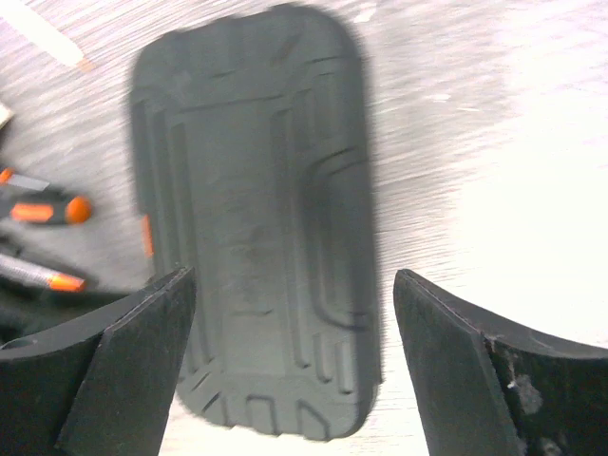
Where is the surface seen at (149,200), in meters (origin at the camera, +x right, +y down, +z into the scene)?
(-0.090, -0.019, 0.224)

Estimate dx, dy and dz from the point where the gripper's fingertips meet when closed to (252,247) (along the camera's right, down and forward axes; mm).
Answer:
(-24, -9, 61)

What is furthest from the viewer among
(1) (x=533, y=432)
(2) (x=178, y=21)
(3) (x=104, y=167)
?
(3) (x=104, y=167)

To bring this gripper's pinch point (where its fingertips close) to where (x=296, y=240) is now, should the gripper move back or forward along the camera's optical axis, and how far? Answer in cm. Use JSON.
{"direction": "forward", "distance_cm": 5.3}

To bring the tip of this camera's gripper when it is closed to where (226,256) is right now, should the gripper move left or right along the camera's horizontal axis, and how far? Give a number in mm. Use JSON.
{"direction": "left", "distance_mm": 40}

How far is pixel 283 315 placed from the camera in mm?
212

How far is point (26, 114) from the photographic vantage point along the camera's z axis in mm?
319

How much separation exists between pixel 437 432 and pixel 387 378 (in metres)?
0.178

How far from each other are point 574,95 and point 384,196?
12.2 cm

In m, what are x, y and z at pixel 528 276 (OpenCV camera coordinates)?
(0.147, 0.029, 0.237)

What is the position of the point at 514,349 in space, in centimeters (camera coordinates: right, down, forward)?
(4.0, 2.2, 6.9)

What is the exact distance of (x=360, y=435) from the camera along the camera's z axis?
287 millimetres

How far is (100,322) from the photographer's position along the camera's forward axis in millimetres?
90

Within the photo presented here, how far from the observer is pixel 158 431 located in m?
0.112

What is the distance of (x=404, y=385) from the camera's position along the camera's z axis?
27.1 centimetres

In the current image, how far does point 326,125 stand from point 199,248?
3.99 inches

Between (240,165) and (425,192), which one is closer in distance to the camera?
(240,165)

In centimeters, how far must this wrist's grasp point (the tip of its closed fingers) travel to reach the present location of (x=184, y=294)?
4.2

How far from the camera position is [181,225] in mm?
221

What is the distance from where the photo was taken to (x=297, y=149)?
0.194 meters

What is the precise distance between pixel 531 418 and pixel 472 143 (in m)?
0.202

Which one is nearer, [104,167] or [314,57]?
[314,57]

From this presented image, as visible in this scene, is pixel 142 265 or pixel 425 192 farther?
pixel 142 265

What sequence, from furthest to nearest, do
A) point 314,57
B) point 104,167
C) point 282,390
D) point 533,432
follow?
1. point 104,167
2. point 282,390
3. point 314,57
4. point 533,432

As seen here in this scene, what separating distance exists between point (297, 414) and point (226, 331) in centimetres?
6.5

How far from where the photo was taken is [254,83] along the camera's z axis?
194 millimetres

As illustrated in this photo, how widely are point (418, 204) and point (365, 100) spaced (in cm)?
8.4
